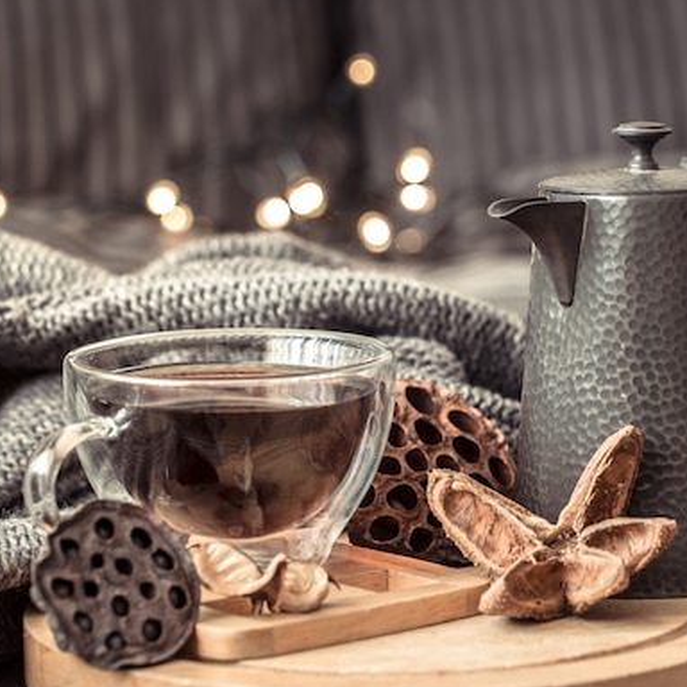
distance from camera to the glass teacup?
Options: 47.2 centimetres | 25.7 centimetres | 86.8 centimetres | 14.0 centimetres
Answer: 86.8 centimetres
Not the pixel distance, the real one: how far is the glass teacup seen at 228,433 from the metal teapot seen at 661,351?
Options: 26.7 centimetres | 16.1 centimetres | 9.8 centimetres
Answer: 16.1 centimetres
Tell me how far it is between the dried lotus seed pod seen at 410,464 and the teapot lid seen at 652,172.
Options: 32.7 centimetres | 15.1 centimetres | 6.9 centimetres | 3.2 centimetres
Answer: 15.1 centimetres
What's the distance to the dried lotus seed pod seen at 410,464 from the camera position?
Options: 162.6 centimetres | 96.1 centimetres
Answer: 96.1 centimetres
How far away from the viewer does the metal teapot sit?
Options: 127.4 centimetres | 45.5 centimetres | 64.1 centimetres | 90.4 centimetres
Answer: 90.4 centimetres
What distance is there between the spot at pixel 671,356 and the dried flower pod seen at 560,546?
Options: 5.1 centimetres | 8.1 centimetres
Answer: 8.1 centimetres
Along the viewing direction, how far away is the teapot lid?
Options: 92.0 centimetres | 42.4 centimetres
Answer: 92.0 centimetres
